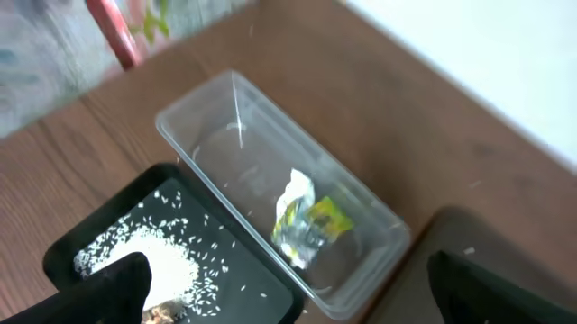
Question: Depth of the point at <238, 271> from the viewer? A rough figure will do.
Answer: 38 centimeters.

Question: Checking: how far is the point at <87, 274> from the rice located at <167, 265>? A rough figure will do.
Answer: 10 centimeters.

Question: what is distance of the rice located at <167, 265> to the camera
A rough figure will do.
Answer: 38 centimeters.

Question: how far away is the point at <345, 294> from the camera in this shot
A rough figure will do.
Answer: 34 centimeters.

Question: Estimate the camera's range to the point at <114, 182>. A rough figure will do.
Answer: 42 centimeters.

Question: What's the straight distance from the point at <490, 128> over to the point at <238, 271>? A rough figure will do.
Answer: 49 centimeters.

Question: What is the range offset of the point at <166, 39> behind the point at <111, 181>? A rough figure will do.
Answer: 10 centimeters.

